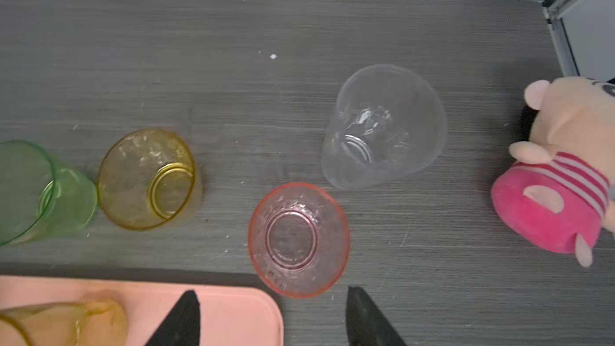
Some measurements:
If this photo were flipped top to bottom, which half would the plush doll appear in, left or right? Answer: Right.
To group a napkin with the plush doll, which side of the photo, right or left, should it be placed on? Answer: Right.
